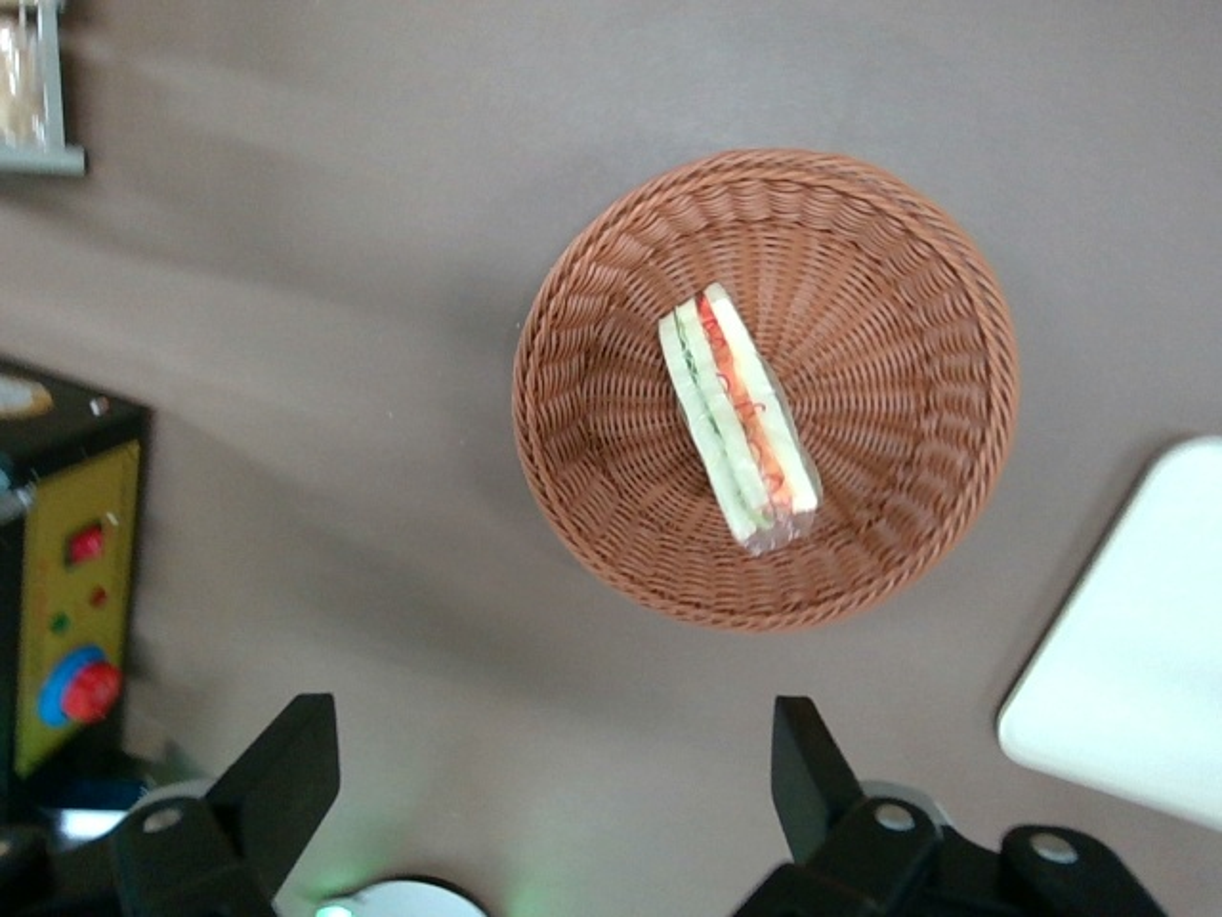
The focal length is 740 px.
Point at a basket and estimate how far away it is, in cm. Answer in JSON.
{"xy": [573, 501], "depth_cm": 48.2}
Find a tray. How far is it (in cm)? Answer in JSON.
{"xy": [1131, 660], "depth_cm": 52.6}
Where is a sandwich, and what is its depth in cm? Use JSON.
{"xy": [739, 419], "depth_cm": 40.0}
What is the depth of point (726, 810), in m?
0.608
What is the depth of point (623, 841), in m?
0.629
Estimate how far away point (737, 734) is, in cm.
58.2
